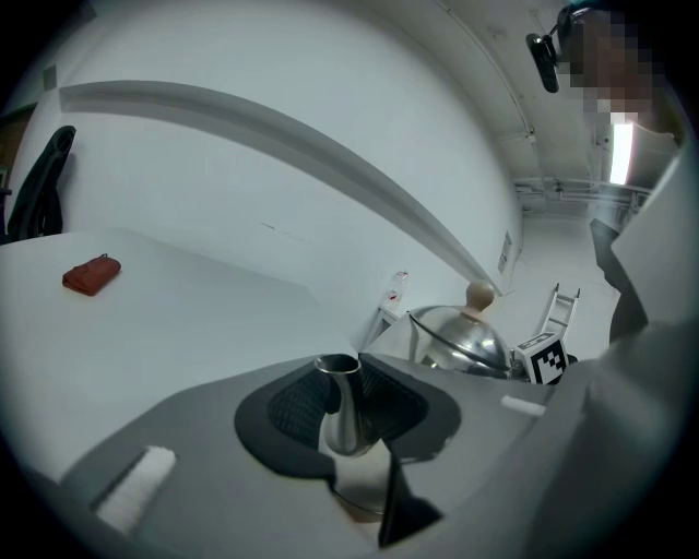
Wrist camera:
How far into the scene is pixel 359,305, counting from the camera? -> Close to 44.1in.
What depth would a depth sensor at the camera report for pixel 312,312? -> I'd estimate 22.8in.
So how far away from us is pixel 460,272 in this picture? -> About 62.2in from the camera.
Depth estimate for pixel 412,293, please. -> Depth: 51.8in.
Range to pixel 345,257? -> It's roughly 38.7in from the lens.
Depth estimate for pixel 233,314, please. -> Pixel 233,314 sits about 13.8in away.
